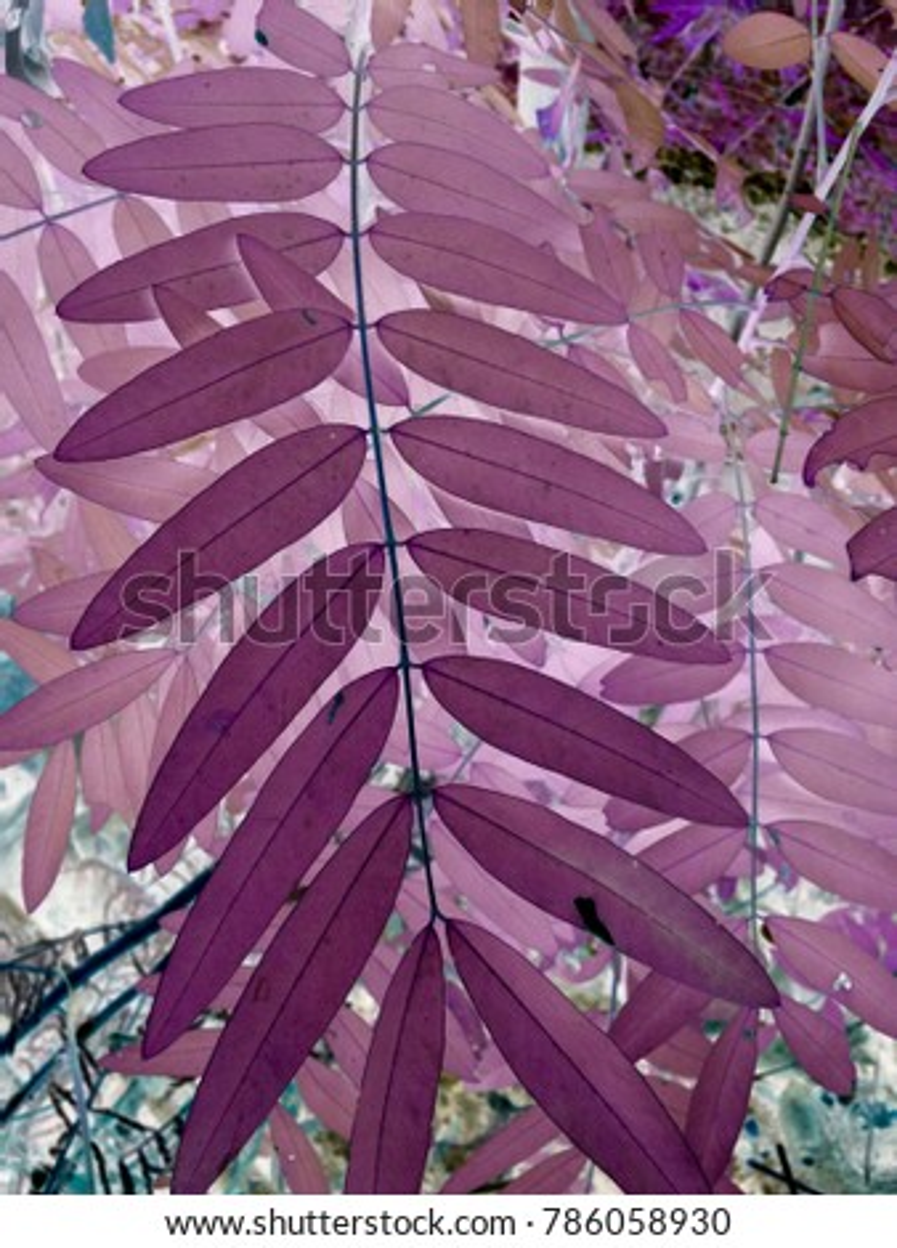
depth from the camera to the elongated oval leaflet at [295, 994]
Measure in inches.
12.5

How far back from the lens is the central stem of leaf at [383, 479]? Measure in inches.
14.0

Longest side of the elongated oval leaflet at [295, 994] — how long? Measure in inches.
3.0

